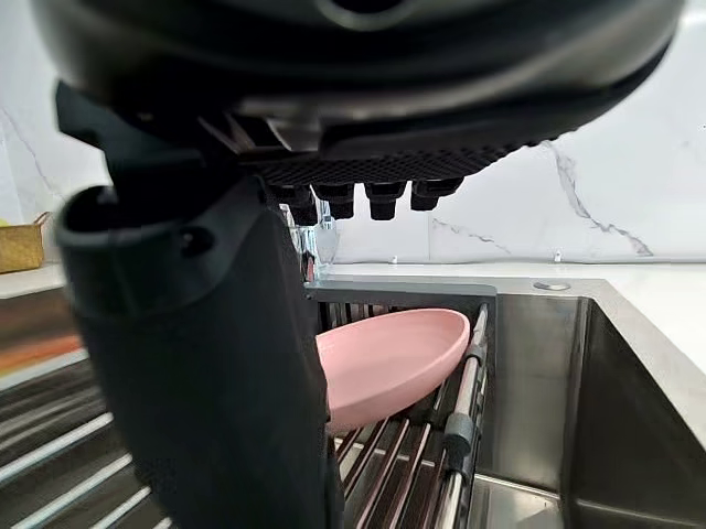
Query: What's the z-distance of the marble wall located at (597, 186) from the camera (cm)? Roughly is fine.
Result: ~40 centimetres
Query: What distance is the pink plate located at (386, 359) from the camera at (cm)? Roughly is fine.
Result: ~30 centimetres
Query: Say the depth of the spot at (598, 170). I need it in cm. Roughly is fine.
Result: ~40 centimetres
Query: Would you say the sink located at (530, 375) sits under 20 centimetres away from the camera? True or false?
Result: false
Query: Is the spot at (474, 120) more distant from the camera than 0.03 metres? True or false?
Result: true
